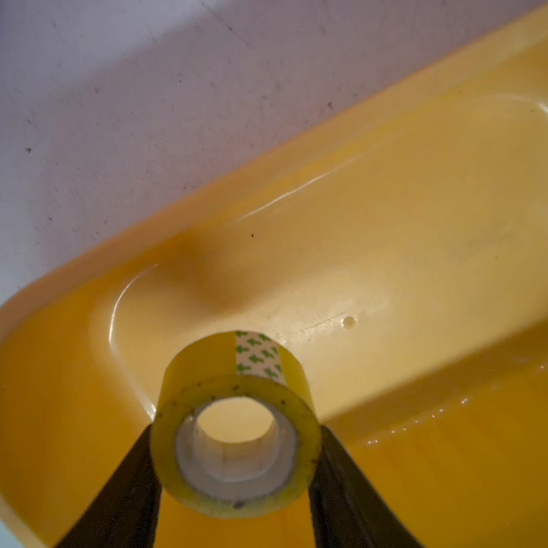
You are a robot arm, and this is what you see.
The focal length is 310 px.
In a straight line, how far is the storage box at column 411, row 238 from the fingertips?
Answer:
Distance from the claw tips to the storage box at column 411, row 238 is estimated at 10.9 cm.
